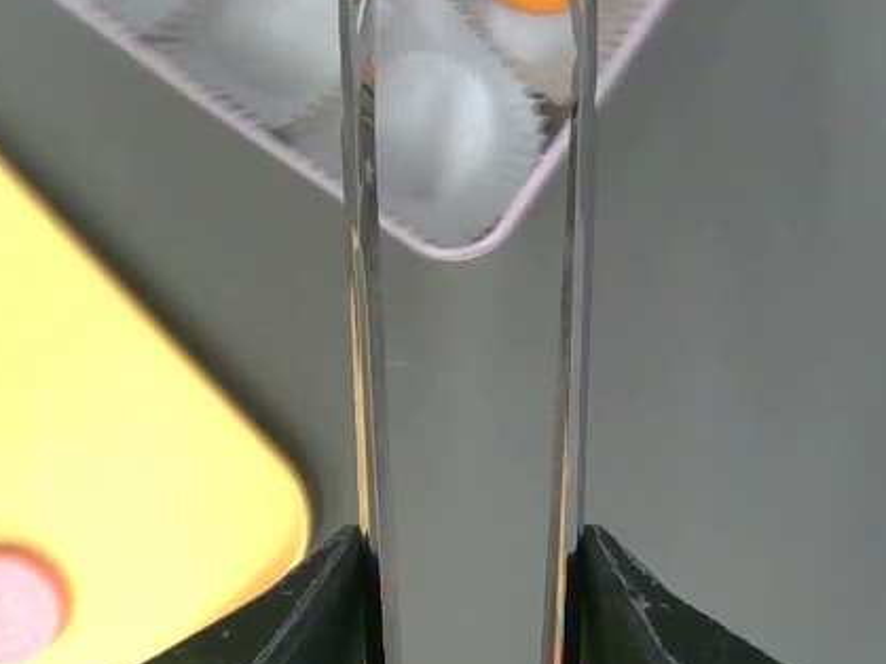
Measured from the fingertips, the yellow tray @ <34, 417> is 22.5 cm away.
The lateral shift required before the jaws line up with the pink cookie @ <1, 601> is 17.9 cm to the left.
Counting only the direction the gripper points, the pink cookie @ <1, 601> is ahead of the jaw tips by 6.8 cm.
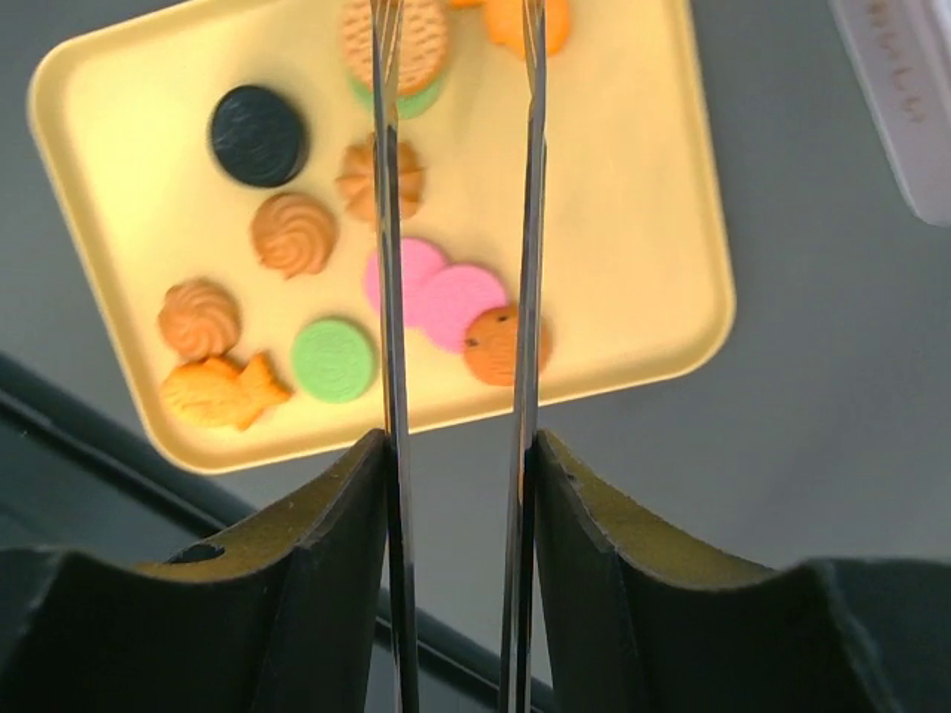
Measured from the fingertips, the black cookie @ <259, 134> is 19.7 cm away.
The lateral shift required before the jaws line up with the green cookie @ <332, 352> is 6.8 cm to the left.
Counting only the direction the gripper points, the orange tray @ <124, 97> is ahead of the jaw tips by 19.8 cm.
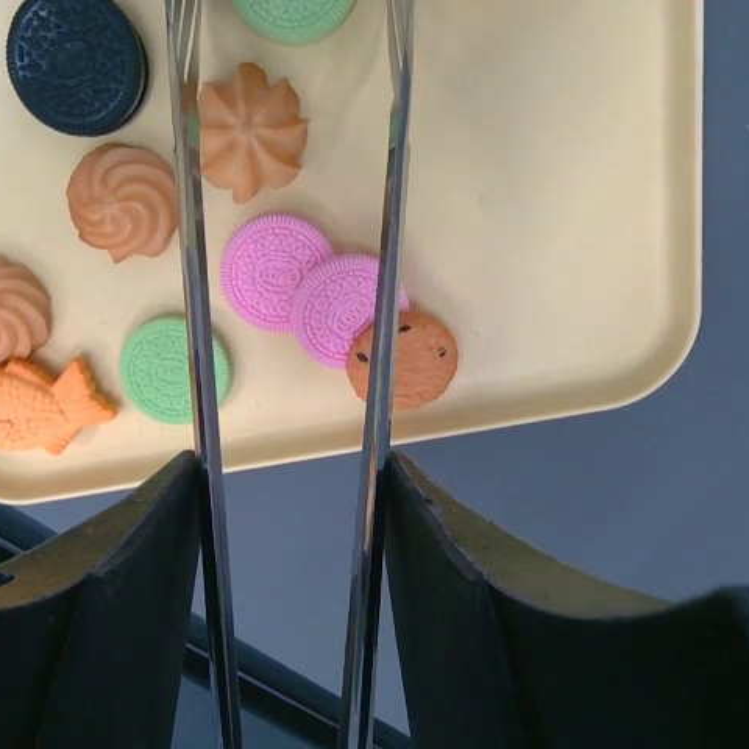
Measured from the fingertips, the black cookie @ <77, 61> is 15.2 cm away.
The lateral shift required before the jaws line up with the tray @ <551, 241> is 9.5 cm to the right.
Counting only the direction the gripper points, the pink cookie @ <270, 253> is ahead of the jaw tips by 9.9 cm.
